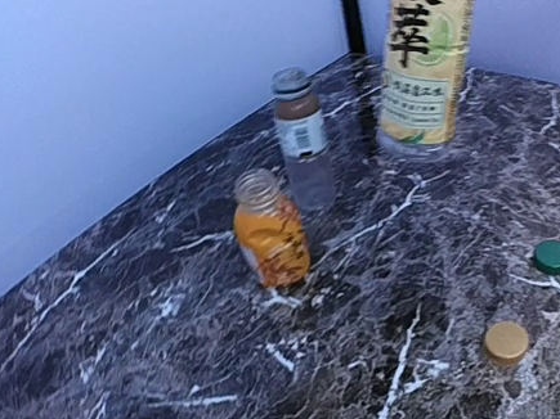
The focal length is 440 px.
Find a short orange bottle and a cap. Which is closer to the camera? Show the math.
Short orange bottle: pixel (270, 234), depth ≈ 40.5 cm
Cap: pixel (505, 341), depth ≈ 31.9 cm
Depths: 31.9 < 40.5
Closer: cap
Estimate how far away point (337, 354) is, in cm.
36.9
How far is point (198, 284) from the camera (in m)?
0.477
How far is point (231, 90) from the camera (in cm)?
78.3
